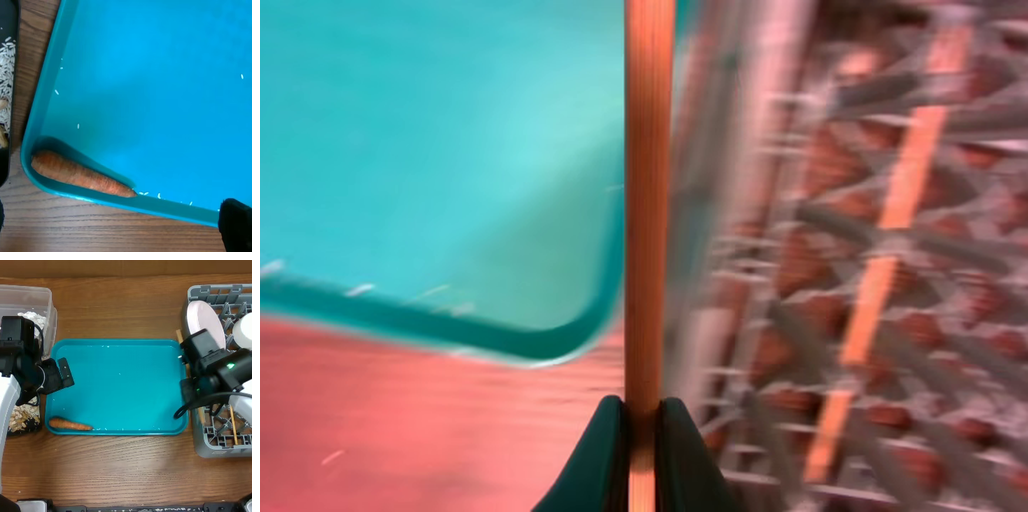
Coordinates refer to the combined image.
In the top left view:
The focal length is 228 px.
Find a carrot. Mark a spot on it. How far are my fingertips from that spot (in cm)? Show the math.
Where the fingertips would meet: at (109, 207), depth ≈ 9.5 cm
Carrot: at (80, 174), depth ≈ 23.9 cm
Forward = object depth - fingertip depth = 23.9 - 9.5 = 14.4 cm
Right of the fingertips ≈ -3.2 cm
Down from the fingertips ≈ 1.7 cm
Distance = sqrt(forward^2 + right^2 + down^2) = sqrt(14.4^2 + (-3.2)^2 + 1.7^2) = 14.8 cm
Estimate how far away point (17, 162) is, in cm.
24.9
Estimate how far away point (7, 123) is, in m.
0.231
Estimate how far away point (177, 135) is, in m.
0.273
